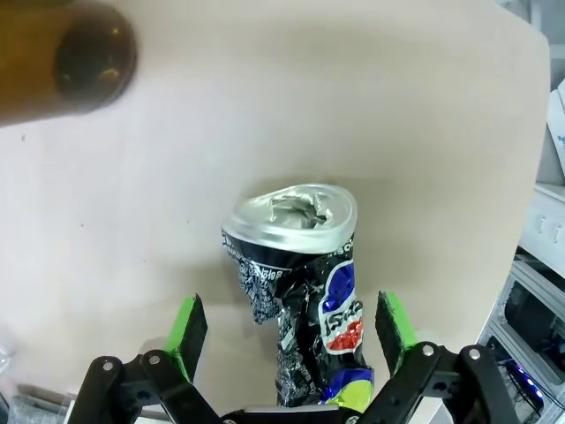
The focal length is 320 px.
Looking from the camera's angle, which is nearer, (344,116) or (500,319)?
(344,116)

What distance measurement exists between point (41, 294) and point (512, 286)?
1453 mm

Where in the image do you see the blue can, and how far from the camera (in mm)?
[296, 266], 128 mm

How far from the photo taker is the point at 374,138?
14.6 centimetres

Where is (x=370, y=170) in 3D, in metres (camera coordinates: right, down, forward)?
(0.043, -0.024, 0.152)

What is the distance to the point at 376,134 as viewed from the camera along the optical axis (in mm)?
146

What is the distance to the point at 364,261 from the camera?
170 mm

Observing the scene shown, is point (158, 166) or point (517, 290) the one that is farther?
point (517, 290)

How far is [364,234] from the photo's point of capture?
0.164 m

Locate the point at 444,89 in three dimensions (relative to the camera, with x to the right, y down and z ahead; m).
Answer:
(0.082, -0.065, 0.139)

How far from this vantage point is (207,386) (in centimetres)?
19.9

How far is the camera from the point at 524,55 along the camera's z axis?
131 millimetres

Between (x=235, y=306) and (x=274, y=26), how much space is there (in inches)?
5.80

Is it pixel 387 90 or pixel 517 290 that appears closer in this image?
pixel 387 90

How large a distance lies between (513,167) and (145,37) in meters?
0.212

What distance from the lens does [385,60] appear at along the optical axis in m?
0.133

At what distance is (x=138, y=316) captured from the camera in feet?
0.576

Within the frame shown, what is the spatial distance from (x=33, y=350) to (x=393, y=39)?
32.5 cm
